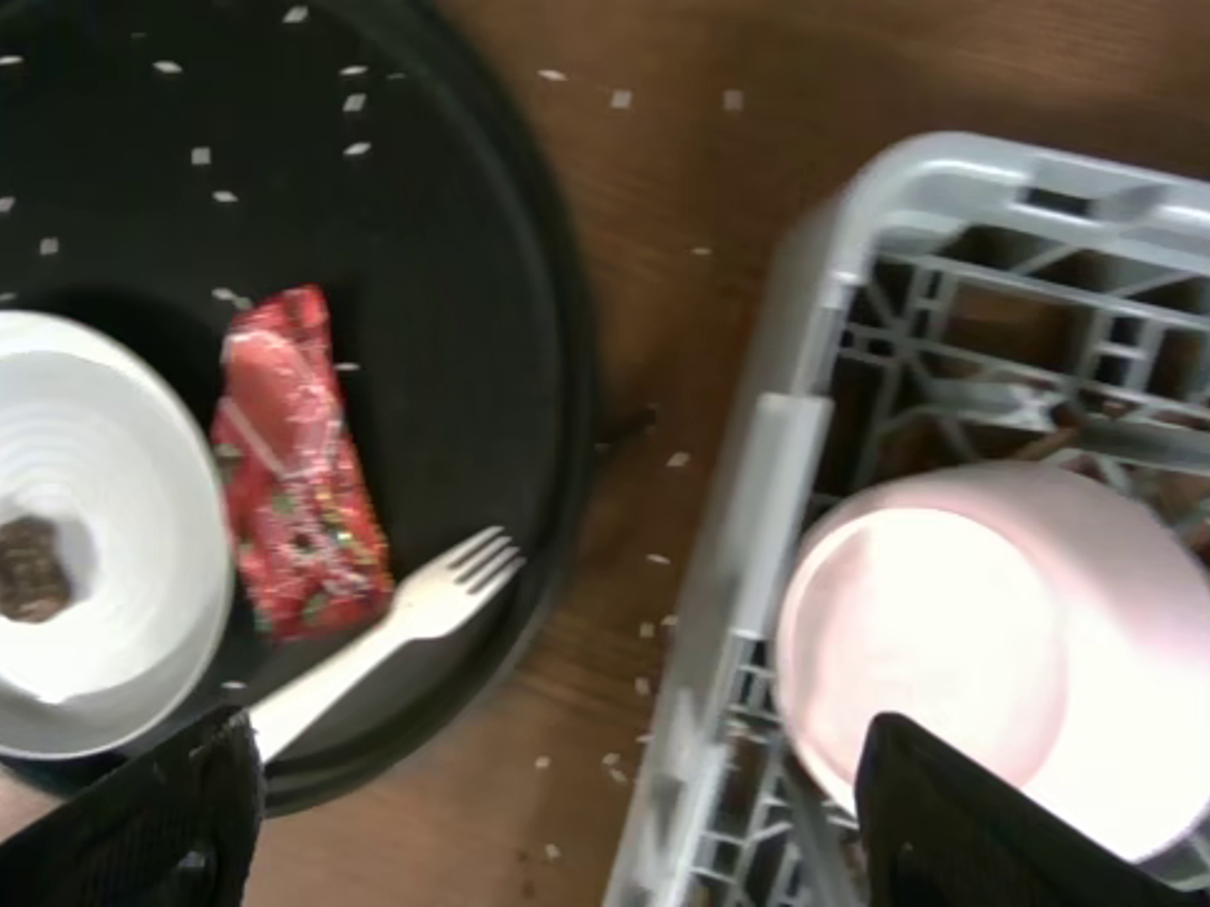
**Question:** What would you say the width of the red wrapper is? Measure in m. Return JSON.
**Answer:** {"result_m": 0.05}

**Question:** What is the longest dimension of the red wrapper? Measure in m. Return JSON.
**Answer:** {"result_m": 0.13}

**Question:** what depth is the bowl at (13,427) at
Measure in m. Return JSON.
**Answer:** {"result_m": 0.35}

